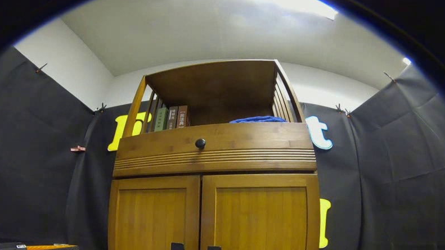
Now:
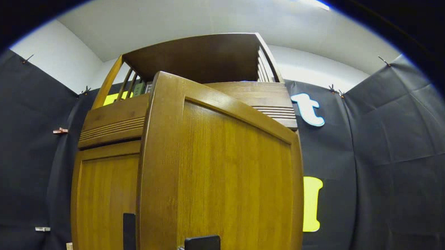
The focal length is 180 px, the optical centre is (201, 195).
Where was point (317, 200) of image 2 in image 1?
[326, 220]
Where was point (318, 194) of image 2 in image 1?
[327, 214]
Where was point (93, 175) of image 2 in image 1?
[133, 205]
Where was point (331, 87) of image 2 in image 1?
[338, 107]
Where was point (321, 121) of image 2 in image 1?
[329, 143]
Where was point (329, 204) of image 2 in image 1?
[336, 222]
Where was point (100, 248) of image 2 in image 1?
out of view
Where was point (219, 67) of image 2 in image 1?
[237, 94]
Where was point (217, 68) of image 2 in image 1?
[236, 95]
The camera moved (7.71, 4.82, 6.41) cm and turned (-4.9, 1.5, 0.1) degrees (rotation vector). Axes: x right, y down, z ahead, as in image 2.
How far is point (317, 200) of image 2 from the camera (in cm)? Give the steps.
In image 1: (326, 220)
Lens distortion: too large to triangulate
Depth ≈ 83.4 cm
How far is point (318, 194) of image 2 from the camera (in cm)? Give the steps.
In image 1: (327, 214)
Lens distortion: too large to triangulate
Depth ≈ 83.2 cm
